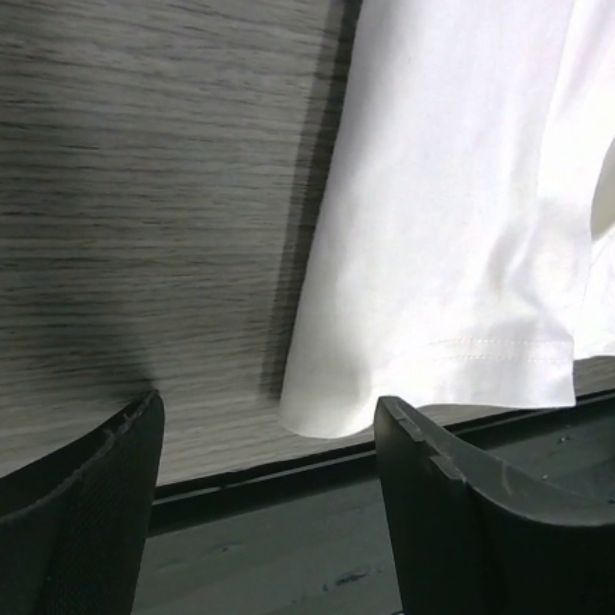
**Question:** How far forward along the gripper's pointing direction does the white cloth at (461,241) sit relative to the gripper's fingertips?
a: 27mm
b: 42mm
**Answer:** b

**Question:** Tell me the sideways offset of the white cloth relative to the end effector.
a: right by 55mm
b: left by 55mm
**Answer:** a

